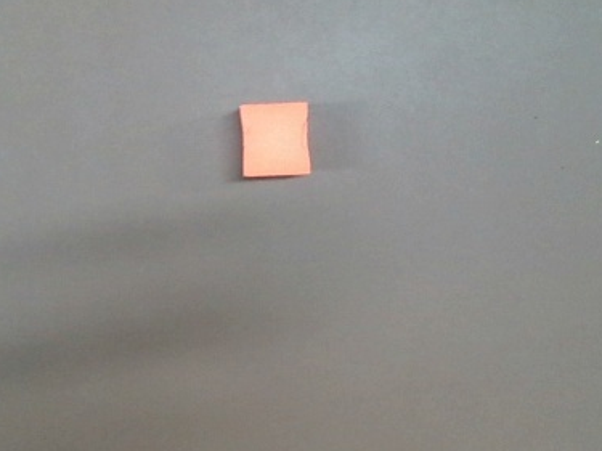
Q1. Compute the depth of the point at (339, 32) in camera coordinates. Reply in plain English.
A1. 59.8 cm or so.

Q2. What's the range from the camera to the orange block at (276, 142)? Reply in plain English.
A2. Roughly 55.2 cm from the viewpoint.

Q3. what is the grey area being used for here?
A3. as a surface under the small piece

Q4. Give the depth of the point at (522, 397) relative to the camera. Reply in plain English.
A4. The camera is 66.8 cm from the point at (522, 397).

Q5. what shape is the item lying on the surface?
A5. It's roughly square, with slightly pinched-in sides.

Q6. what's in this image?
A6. A small orange, roughly square piece sits alone on a plain grey surface, with a few soft shadows around.

